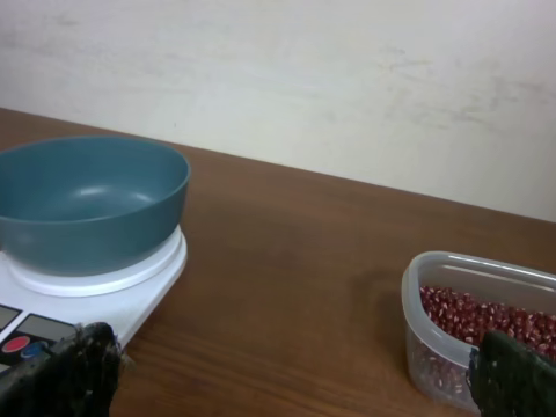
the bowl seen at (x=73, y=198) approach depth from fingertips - 0.272 m
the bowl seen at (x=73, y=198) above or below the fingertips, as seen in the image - above
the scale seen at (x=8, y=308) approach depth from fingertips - 0.150 m
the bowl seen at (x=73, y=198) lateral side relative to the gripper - left
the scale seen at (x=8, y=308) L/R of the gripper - left
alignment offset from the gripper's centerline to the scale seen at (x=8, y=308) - 0.221 m to the left and 0.115 m down
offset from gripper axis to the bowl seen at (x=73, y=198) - 0.230 m to the left and 0.077 m down
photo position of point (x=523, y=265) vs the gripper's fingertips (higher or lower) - higher
